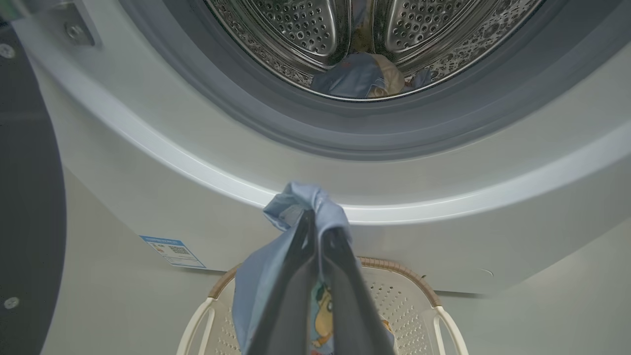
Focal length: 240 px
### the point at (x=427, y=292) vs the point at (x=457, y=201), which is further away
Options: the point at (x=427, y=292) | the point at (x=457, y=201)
the point at (x=427, y=292)

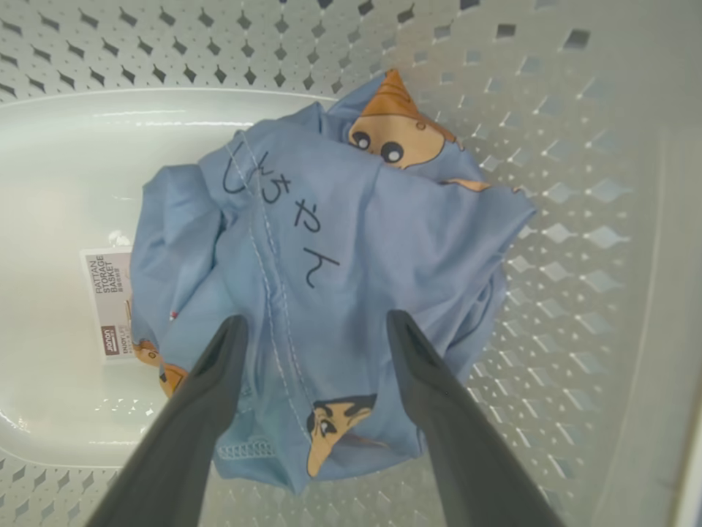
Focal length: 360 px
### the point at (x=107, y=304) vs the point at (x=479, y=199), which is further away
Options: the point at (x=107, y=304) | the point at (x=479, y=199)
the point at (x=107, y=304)

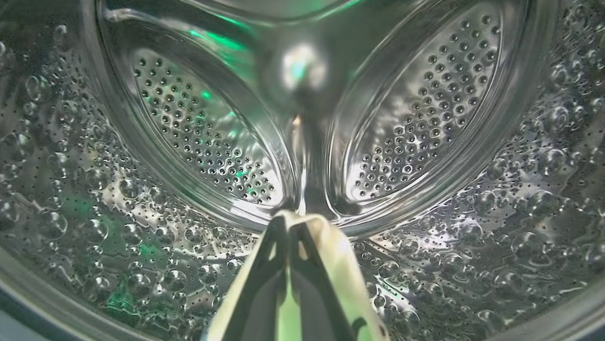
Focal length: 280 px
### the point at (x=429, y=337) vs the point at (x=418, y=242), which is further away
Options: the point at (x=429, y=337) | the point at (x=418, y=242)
the point at (x=418, y=242)

